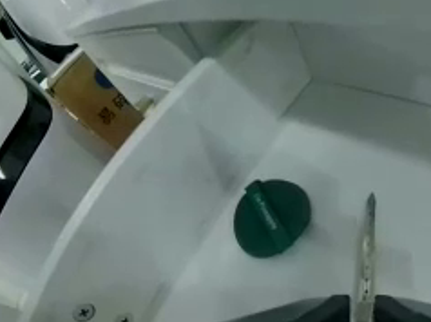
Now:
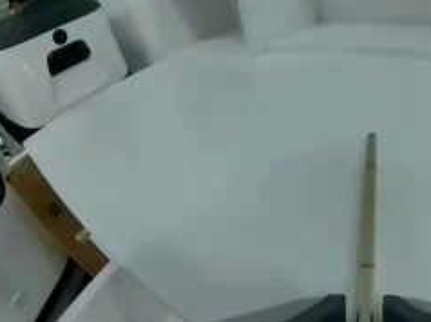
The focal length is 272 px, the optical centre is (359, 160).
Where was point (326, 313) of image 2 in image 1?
on the gripper
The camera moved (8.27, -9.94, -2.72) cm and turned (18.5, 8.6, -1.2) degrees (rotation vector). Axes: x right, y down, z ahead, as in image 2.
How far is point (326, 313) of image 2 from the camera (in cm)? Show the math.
In image 1: it moves with the camera, so can't triangulate
Depth by eye ≈ 9.2 cm
